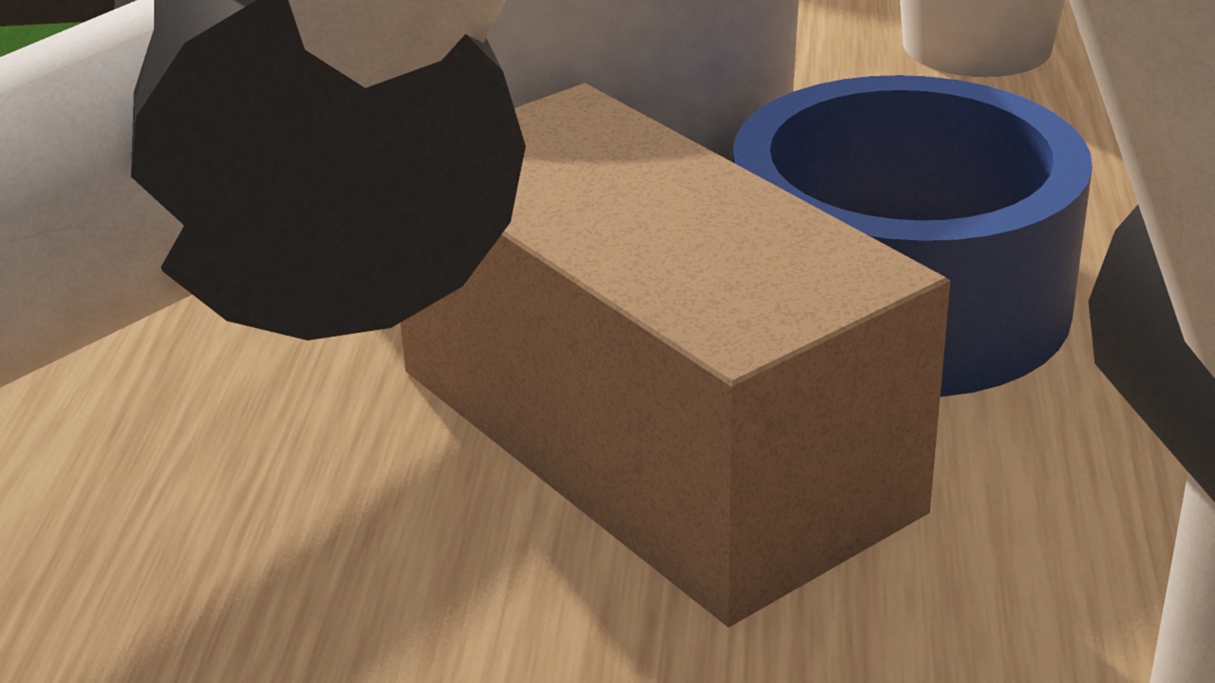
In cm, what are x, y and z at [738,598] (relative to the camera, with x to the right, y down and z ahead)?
(2.9, 5.7, 41.6)

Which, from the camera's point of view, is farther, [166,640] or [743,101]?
[743,101]

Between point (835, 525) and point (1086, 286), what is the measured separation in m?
0.150

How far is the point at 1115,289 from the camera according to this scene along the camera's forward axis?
0.271m

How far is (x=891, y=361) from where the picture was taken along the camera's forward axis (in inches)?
16.31

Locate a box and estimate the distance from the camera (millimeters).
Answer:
[694, 357], 391 millimeters

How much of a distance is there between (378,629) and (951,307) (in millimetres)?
167

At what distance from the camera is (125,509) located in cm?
46.2

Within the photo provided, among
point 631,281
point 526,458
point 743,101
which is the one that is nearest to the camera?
point 631,281

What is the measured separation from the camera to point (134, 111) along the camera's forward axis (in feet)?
0.803

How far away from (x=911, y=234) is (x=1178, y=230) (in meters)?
0.239

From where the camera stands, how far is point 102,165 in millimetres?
245

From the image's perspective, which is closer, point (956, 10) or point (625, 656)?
point (625, 656)

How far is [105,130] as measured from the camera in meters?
0.246

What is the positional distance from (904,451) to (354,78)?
0.724ft

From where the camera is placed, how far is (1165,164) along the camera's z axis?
223 millimetres

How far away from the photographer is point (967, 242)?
1.534ft

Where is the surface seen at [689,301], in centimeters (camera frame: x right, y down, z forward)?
(1.8, -0.9, 40.9)
